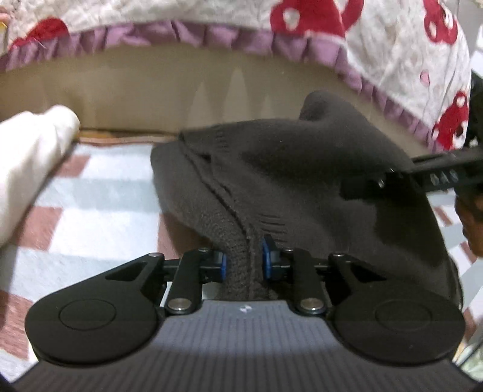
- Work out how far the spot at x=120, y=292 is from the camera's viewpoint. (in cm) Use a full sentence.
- The distance from the camera to the spot at x=120, y=292 is 6.0 cm.
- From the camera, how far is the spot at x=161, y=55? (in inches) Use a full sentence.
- Seen from the camera, the spot at x=161, y=55 lies at a depth of 12.7 in.
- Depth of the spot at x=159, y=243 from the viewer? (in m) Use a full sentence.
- From the viewpoint of this photo, the spot at x=159, y=243 is 0.233 m away.
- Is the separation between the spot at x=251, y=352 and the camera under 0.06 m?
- yes
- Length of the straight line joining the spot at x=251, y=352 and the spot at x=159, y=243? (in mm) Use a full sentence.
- The actual distance between the spot at x=251, y=352 and the spot at x=159, y=243 is close to 213 mm.
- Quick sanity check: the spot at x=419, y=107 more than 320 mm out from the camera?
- yes
